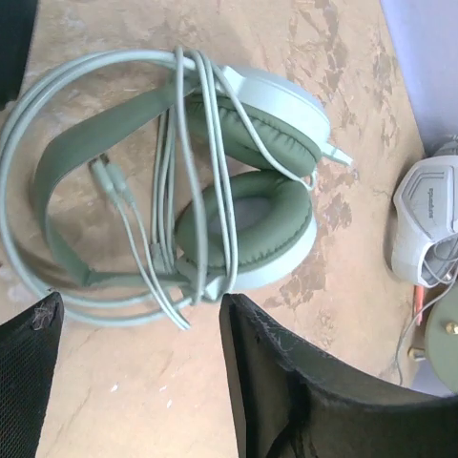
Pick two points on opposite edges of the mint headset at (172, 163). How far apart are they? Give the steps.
Real span ~ 17.5 cm
Edges: (168, 315), (175, 52)
Span in the image = sqrt((175 - 168)**2 + (315 - 52)**2) = 263 px
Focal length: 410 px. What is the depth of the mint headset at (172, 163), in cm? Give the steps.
Depth = focal length * real span / span in the image = 410 * 17.5 / 263 = 27.3 cm
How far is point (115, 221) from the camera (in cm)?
30.0
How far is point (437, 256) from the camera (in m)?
0.62
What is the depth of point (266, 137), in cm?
25.8
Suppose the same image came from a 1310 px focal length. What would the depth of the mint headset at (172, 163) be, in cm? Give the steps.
Depth = focal length * real span / span in the image = 1310 * 17.5 / 263 = 87.2 cm
